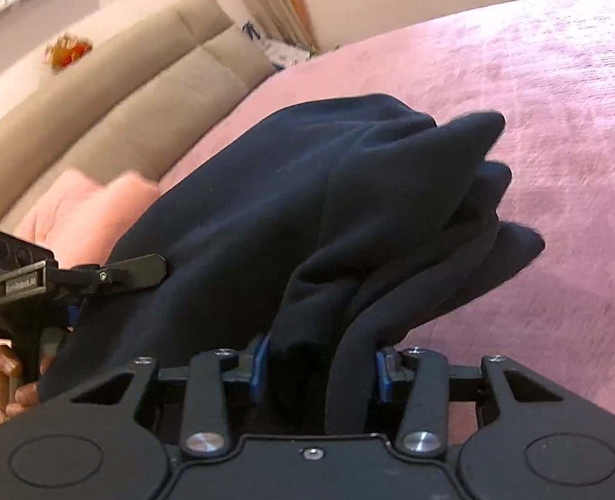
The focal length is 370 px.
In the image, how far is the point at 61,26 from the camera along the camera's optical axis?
3.754ft

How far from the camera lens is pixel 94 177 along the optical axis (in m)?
1.112

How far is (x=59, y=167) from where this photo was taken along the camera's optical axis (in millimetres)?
1067

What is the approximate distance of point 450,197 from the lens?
0.124 metres

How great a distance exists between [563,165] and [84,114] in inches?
56.58

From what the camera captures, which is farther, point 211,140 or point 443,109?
point 211,140

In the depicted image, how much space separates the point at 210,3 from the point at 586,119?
5.826 ft

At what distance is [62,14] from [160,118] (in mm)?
779

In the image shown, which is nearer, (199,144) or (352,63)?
(352,63)

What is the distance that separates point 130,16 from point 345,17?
1.211 metres

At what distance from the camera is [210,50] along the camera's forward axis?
1.534 meters

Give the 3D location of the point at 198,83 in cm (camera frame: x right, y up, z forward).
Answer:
(-48.4, 73.0, 145.7)

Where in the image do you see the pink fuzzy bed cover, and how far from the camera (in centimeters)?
(583,146), 36.6 centimeters

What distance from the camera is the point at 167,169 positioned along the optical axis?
1.317m

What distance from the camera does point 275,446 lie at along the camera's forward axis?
6.0 centimetres

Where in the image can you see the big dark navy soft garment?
[335,196]

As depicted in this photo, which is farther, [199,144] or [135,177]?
[199,144]

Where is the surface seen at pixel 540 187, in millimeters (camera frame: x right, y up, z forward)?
(275, 74, 367)

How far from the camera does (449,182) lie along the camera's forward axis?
0.122 m
